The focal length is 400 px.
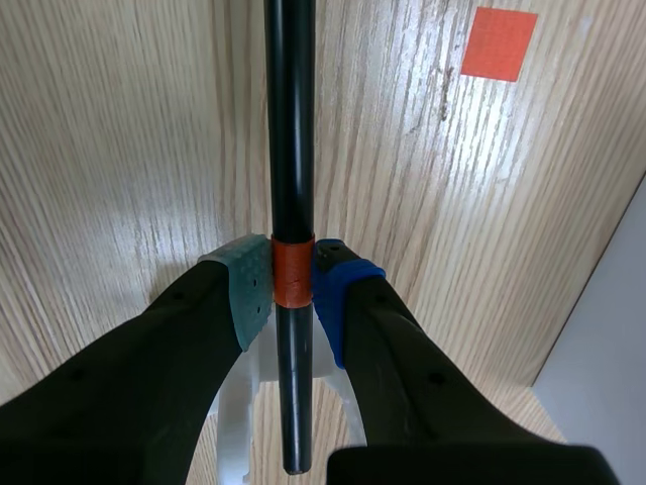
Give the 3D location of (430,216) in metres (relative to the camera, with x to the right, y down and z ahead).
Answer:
(0.039, -0.009, 0.153)

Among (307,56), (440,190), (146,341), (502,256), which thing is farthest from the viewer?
(502,256)

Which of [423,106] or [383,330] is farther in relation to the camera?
[423,106]

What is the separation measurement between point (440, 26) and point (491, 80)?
0.025 metres

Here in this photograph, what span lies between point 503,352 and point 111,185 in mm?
199

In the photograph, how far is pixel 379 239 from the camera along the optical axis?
0.510 ft

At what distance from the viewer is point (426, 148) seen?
0.136 m

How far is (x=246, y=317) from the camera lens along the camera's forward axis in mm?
103

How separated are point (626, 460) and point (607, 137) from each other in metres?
0.137

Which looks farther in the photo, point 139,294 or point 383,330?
point 139,294

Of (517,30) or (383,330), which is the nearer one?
(383,330)

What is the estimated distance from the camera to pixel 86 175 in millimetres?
124

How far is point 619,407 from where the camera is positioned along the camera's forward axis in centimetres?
17.1

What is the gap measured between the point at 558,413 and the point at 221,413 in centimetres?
18.1

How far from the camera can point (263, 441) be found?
227 mm

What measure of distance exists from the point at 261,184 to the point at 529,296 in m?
0.137

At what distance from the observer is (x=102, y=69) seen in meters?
0.108

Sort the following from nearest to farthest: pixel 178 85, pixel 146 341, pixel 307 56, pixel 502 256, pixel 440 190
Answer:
1. pixel 146 341
2. pixel 307 56
3. pixel 178 85
4. pixel 440 190
5. pixel 502 256

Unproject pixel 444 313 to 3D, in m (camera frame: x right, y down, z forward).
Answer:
(0.054, 0.035, 0.185)

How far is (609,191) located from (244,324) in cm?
15.3

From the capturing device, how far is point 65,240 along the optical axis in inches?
5.36

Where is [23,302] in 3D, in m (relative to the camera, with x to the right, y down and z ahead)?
(-0.117, 0.024, 0.148)

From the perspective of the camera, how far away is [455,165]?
0.141 metres
